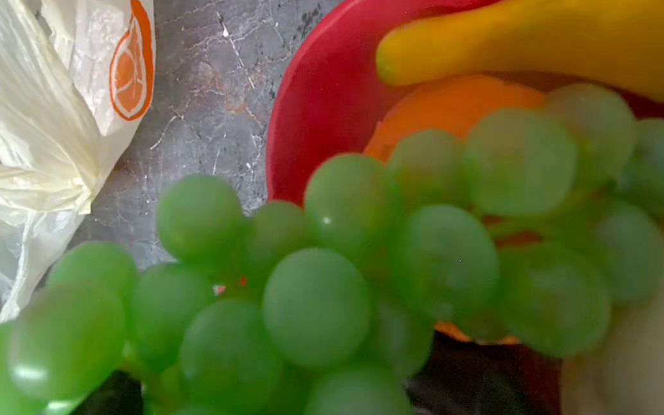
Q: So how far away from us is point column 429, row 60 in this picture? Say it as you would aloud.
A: eleven centimetres
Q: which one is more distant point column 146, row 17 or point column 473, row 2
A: point column 146, row 17
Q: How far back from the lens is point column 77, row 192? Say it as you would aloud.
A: twenty centimetres
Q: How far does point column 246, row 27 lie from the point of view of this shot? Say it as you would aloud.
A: twenty-one centimetres
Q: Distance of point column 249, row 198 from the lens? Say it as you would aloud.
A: twenty-two centimetres
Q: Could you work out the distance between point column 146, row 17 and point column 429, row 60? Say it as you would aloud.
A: fourteen centimetres
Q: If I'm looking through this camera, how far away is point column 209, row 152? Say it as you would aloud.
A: twenty-four centimetres
